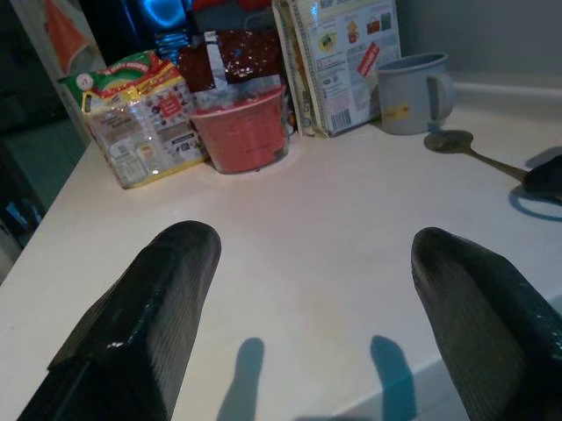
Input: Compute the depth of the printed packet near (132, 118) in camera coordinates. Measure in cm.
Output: 47.3 cm
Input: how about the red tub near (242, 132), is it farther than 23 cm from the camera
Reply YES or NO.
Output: YES
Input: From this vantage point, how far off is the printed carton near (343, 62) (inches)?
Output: 18.0 in
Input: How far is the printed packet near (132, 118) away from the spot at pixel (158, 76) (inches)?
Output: 2.9 in
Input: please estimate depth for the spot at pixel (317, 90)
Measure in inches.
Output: 18.2 in
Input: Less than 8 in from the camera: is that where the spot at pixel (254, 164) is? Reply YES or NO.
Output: NO
